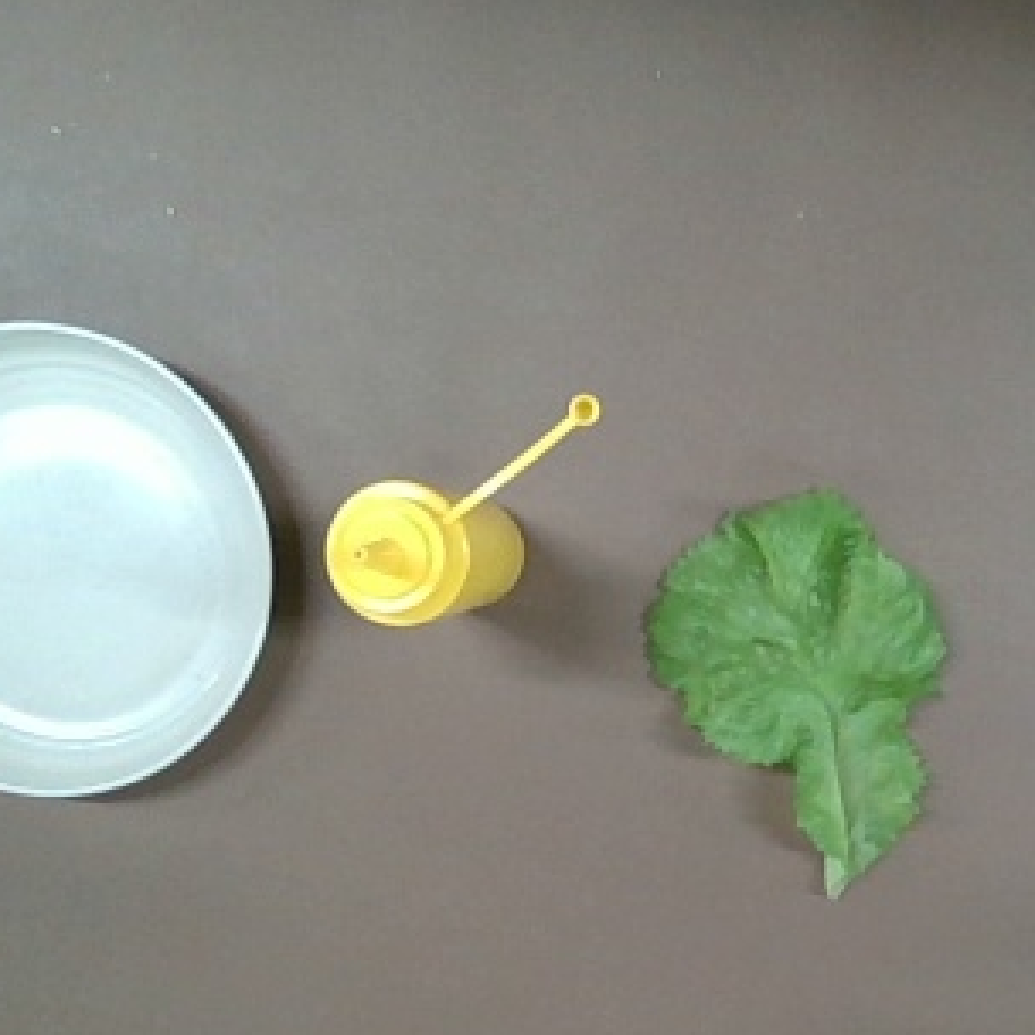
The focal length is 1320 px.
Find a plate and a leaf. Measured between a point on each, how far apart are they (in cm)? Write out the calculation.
Plate: at (35, 536), depth ≈ 56.9 cm
Leaf: at (791, 638), depth ≈ 55.1 cm
Offset across the image ≈ 32.9 cm
Depth offset = 56.9 - 55.1 = 1.8 cm
Straight-line distance = sqrt(offset across the image^2 + depth offset^2) = sqrt(32.9^2 + 1.8^2) = 32.9 cm
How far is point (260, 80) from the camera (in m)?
0.550
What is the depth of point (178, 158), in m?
0.555
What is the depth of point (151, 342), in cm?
56.4
